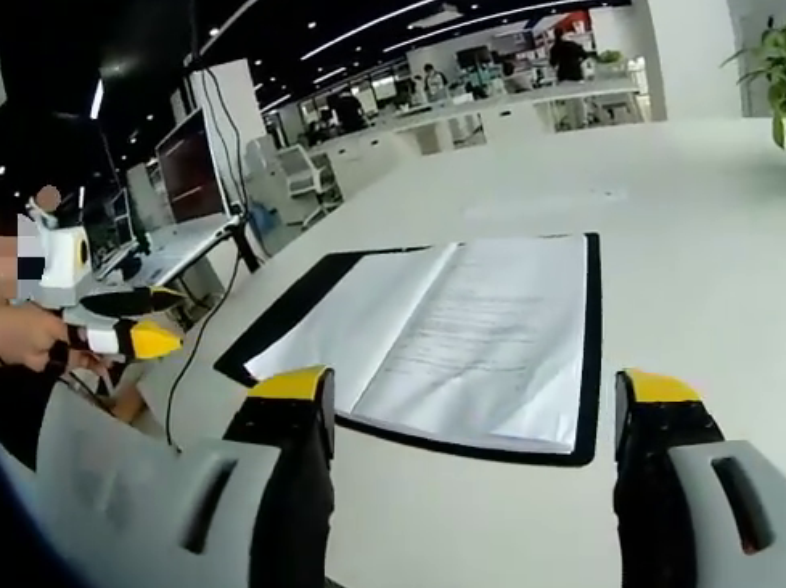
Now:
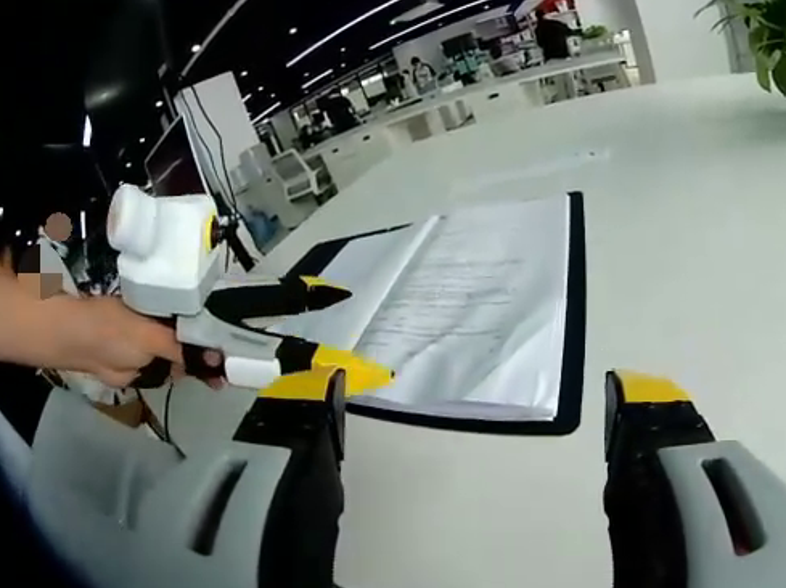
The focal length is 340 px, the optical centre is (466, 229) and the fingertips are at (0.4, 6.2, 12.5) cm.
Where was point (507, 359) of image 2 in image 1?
[531, 397]
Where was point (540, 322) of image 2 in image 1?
[561, 362]
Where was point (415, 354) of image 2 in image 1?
[440, 385]
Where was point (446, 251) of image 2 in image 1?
[466, 282]
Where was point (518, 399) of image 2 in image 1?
[541, 434]
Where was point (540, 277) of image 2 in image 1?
[560, 317]
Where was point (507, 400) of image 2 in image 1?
[531, 435]
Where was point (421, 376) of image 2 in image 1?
[448, 408]
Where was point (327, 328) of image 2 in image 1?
[344, 349]
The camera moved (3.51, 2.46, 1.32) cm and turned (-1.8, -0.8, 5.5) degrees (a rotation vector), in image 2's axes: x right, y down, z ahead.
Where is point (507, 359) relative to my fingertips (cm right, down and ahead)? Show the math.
In image 1: (531, 397)
Lens distortion: too large to triangulate
Depth by eye ≈ 21.4 cm
Right of the camera ≈ 2.7 cm
Down from the camera ≈ 8.7 cm
From the fingertips = (right, down, depth) - fingertips = (2.7, 8.7, 21.4) - (0.4, 6.2, 12.5) = (2.3, 2.5, 8.9) cm
Between the fingers? no
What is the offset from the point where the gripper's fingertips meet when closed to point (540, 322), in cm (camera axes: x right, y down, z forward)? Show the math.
In image 1: (561, 362)
Lens distortion: too large to triangulate
Depth by eye ≈ 23.7 cm
Right of the camera ≈ 5.4 cm
Down from the camera ≈ 6.8 cm
From the fingertips = (right, down, depth) - fingertips = (5.4, 6.8, 23.7) - (0.4, 6.2, 12.5) = (5.0, 0.6, 11.2) cm
Between the fingers? no
